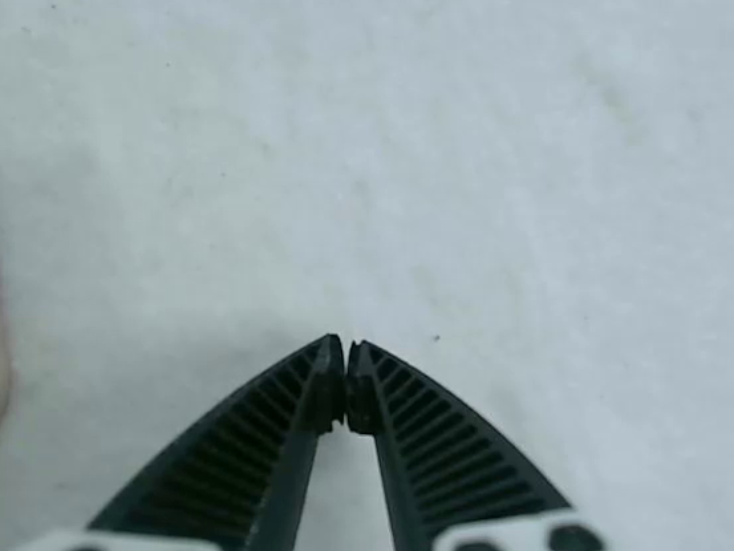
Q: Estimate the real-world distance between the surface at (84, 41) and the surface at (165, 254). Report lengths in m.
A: 0.057 metres
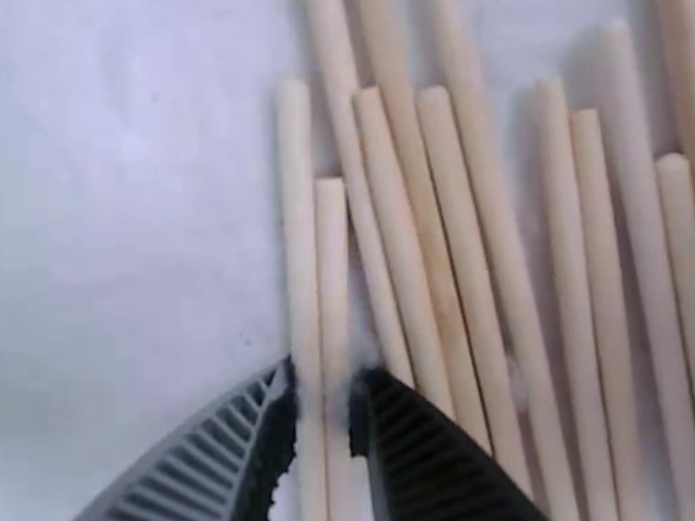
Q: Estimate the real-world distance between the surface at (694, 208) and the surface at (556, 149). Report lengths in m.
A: 0.026 metres
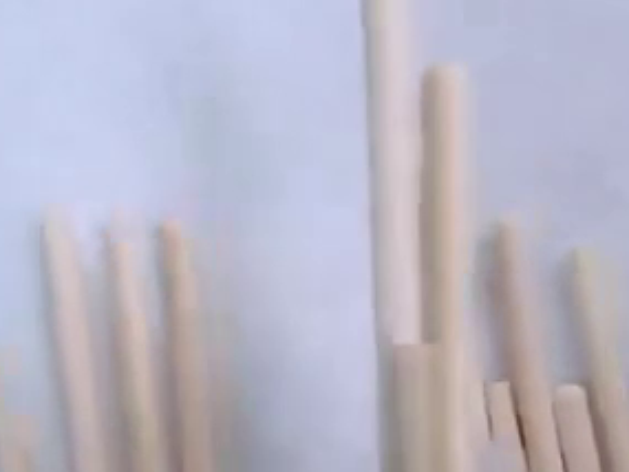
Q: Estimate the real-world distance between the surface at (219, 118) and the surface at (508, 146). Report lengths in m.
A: 0.051 metres
